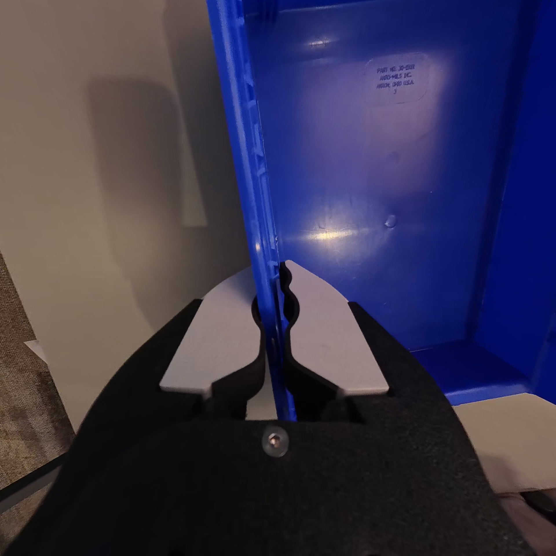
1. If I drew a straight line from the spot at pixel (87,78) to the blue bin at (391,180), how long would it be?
about 8.1 in
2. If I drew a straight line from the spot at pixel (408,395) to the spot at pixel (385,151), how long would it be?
about 6.4 in
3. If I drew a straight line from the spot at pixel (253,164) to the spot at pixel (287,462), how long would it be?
about 3.6 in
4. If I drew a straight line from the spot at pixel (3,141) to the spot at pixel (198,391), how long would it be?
about 8.1 in
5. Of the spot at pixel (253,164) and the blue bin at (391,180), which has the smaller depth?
the spot at pixel (253,164)
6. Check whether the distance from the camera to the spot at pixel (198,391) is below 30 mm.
no
